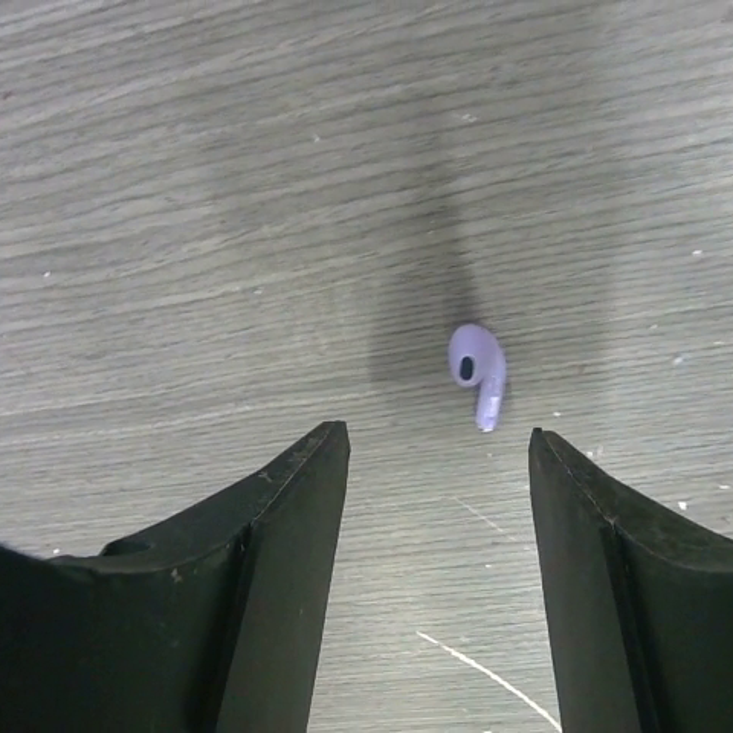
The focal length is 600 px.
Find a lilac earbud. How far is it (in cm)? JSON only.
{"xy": [477, 359], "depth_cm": 15.8}
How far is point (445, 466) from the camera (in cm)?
17.9
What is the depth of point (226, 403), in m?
0.174
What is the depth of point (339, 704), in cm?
23.2
